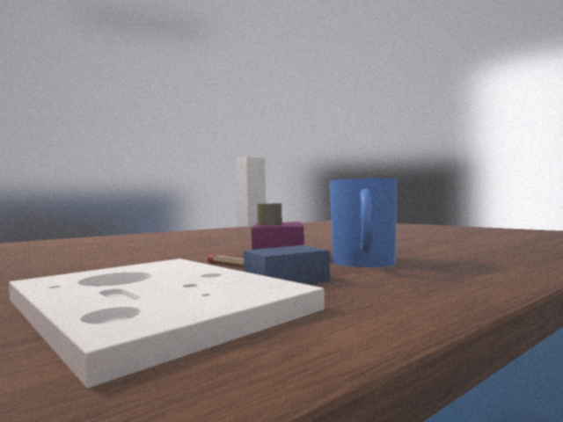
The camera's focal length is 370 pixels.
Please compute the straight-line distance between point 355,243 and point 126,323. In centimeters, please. 26.2
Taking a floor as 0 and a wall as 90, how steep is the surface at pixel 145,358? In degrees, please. 90
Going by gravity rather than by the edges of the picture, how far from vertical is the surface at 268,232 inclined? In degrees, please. 0
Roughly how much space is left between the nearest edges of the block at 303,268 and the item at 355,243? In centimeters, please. 4.6
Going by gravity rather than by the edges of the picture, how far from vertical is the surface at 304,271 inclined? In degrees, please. 0
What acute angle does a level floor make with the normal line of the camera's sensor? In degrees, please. 2
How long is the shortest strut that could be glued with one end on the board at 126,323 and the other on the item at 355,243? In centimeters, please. 11.4
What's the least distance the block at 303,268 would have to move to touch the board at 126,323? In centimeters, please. 0.5
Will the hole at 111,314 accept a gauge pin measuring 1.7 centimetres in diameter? Yes
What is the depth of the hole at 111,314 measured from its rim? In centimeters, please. 0.6
